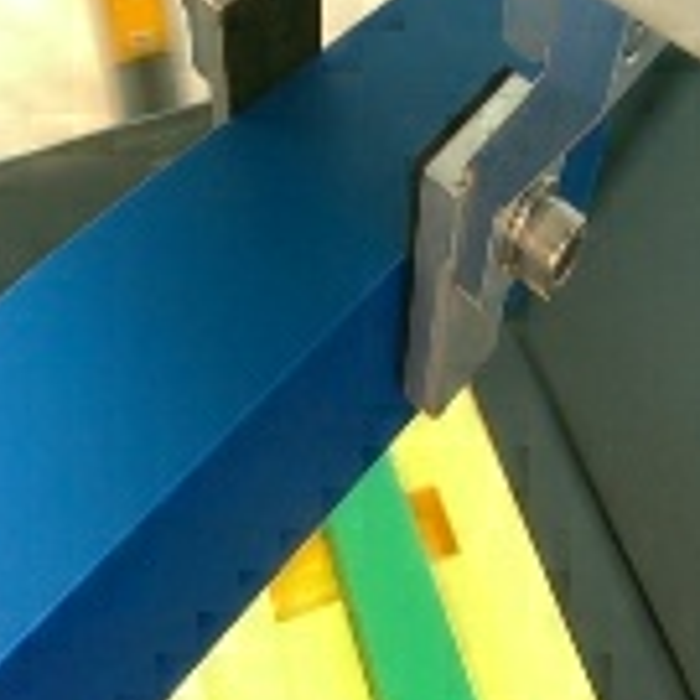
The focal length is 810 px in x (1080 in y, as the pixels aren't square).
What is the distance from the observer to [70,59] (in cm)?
47.1

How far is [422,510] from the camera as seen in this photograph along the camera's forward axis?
43.3 cm

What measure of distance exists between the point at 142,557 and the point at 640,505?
403mm

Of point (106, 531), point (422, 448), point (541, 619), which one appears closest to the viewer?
point (106, 531)

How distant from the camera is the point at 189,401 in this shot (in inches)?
4.54

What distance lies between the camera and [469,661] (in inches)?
14.82

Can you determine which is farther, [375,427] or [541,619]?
[541,619]

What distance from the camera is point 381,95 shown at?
15.7 cm

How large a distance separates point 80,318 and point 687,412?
1.312ft

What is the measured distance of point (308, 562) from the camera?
41.8cm

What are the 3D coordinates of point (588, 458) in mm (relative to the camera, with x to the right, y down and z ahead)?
(142, 49, 489)

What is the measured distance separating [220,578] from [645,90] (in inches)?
17.75

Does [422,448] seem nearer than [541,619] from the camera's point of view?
No

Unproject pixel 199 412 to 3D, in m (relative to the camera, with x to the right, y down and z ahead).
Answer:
(-0.021, 0.007, 0.115)

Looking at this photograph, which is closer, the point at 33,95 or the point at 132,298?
the point at 132,298

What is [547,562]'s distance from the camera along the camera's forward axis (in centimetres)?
46.3

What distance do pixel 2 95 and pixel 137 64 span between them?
0.260ft

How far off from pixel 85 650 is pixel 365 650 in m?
0.262

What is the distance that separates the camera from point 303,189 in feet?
0.465

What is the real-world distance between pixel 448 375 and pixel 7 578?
7.8 centimetres

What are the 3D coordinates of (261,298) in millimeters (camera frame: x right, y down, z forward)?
(-14, -6, 127)

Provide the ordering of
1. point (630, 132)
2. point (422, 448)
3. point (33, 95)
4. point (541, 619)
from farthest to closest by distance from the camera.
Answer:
point (630, 132)
point (33, 95)
point (422, 448)
point (541, 619)

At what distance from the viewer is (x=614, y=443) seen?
47.8 cm
